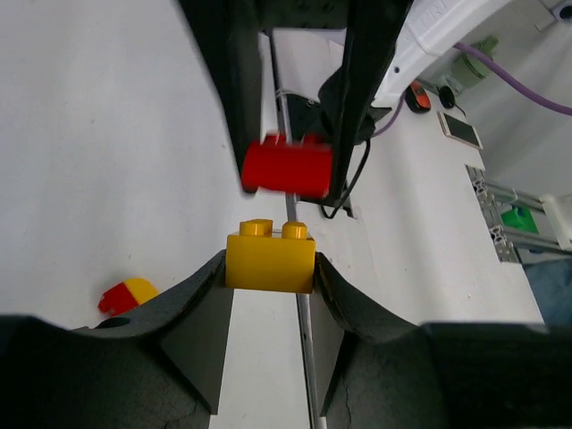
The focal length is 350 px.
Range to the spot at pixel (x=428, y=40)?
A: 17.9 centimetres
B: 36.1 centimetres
B
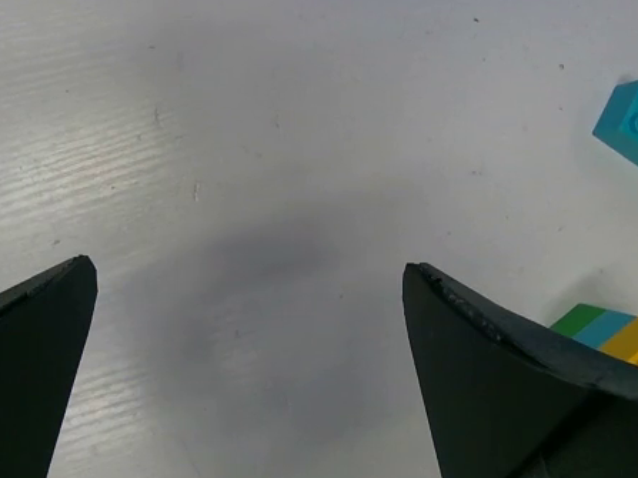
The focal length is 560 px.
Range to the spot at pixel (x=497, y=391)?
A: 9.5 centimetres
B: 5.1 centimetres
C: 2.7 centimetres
A
